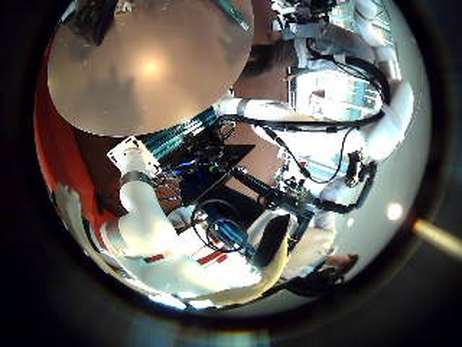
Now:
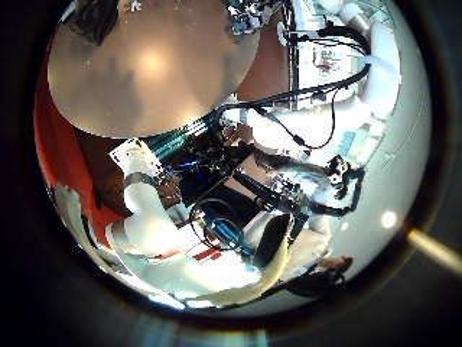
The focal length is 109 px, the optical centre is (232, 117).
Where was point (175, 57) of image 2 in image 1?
[169, 56]
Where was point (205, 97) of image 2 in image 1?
[201, 96]
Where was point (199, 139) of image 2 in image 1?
[198, 138]
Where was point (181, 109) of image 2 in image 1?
[178, 108]
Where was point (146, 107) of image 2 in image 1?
[143, 106]
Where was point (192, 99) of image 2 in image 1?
[189, 98]
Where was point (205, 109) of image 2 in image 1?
[202, 107]
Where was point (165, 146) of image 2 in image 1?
[162, 146]
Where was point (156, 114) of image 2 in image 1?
[153, 113]
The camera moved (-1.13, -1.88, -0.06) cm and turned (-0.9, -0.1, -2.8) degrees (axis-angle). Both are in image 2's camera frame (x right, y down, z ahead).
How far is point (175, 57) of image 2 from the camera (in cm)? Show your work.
Same point in image 1: (169, 56)
Lens distortion: too large to triangulate
Estimated depth ≈ 25.8 cm
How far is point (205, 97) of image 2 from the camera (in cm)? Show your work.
Same point in image 1: (201, 96)
Lens distortion: small
Corrected for the turn = (201, 96) rotated by (0.9, 0.1, 2.8) degrees = (202, 93)
Shift in y = 93 - 97 = -4 px, too small to triangulate
Estimated depth ≈ 36.4 cm
